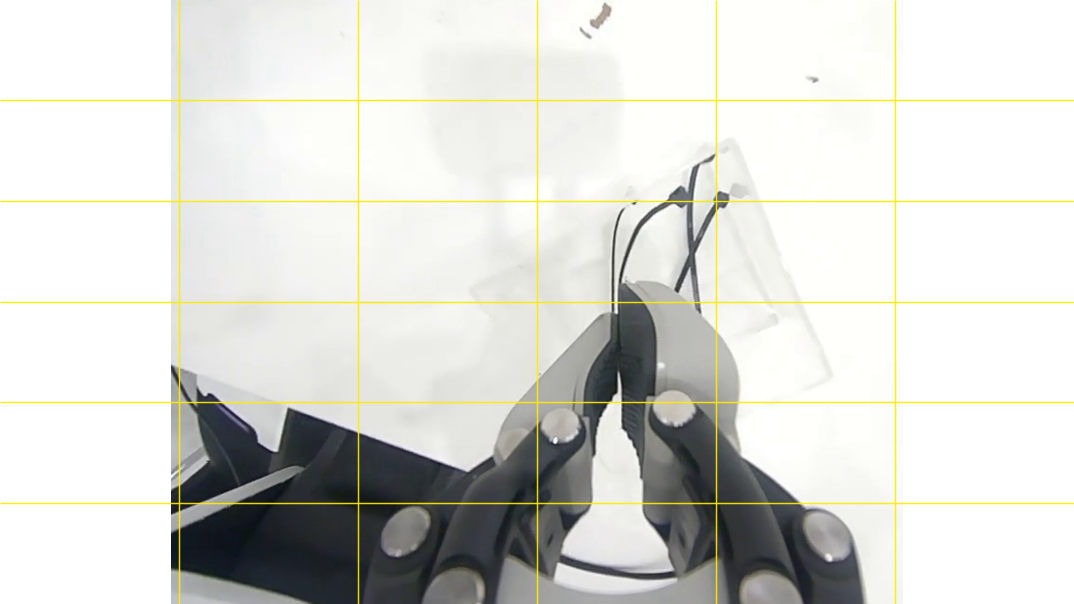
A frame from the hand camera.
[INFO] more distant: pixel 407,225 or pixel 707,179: Pixel 407,225
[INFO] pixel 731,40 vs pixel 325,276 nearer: Pixel 731,40
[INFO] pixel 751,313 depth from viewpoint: 6 inches
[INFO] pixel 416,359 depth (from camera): 8 inches
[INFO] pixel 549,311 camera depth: 7 inches
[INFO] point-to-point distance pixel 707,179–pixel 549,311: 3 inches
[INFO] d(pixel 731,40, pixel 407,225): 5 inches
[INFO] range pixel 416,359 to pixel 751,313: 6 inches
